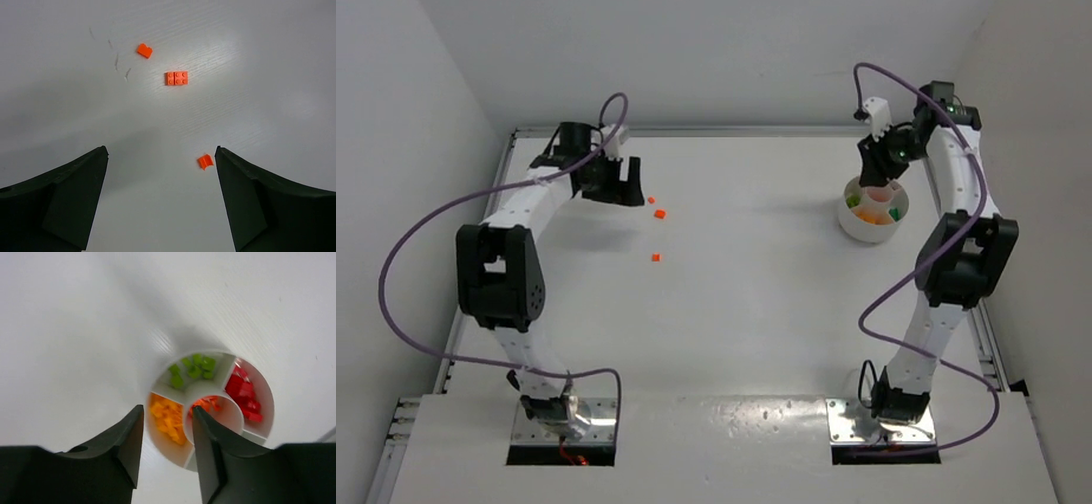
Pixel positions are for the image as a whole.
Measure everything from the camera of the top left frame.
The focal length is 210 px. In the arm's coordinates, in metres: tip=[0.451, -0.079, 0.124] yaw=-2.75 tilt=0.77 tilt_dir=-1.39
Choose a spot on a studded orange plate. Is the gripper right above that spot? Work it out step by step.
Studded orange plate: at (177, 78)
Going straight down, the gripper lands at: (145, 130)
Offset right in the picture ≈ 0.037 m
Offset up in the picture ≈ 0.065 m
Picture right, in the arm's axes = (cos(yaw), sin(yaw)) = (cos(-2.75), sin(-2.75)) = (-0.924, -0.382)
Picture up, in the arm's axes = (-sin(yaw), cos(yaw)) = (0.382, -0.924)
Move = offset right · picture right + offset up · picture up = 0.037 · (-0.924, -0.382) + 0.065 · (0.382, -0.924) = (-0.009, -0.074) m
Goal = tip + move = (0.451, -0.079) + (-0.009, -0.074) = (0.442, -0.153) m
Length of the move = √((-0.009)² + (-0.074)²) = 0.075 m
Lined up (within 0.02 m)? 0.075 ≥ 0.02, so no
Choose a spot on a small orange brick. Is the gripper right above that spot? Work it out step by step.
Small orange brick: at (144, 51)
Going straight down, the gripper lands at: (145, 130)
Offset right in the picture ≈ -0.001 m
Offset up in the picture ≈ 0.095 m
Picture right, in the arm's axes = (cos(yaw), sin(yaw)) = (cos(-2.75), sin(-2.75)) = (-0.924, -0.382)
Picture up, in the arm's axes = (-sin(yaw), cos(yaw)) = (0.382, -0.924)
Move = offset right · picture right + offset up · picture up = -0.001 · (-0.924, -0.382) + 0.095 · (0.382, -0.924) = (0.037, -0.087) m
Goal = tip + move = (0.451, -0.079) + (0.037, -0.087) = (0.488, -0.166) m
Length of the move = √(0.037² + (-0.087)²) = 0.095 m
Lined up (within 0.02 m)? 0.095 ≥ 0.02, so no
